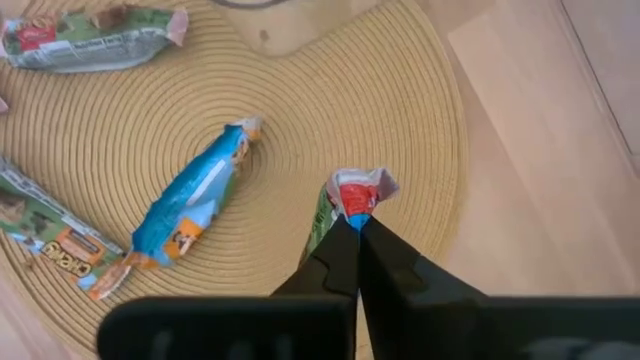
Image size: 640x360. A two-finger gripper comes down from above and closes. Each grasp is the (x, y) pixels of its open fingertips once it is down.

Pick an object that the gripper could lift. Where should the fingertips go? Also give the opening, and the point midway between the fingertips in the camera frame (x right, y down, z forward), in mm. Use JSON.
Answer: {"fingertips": [[171, 163], [236, 216]], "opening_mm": 60, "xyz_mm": [-82, 9, 231]}

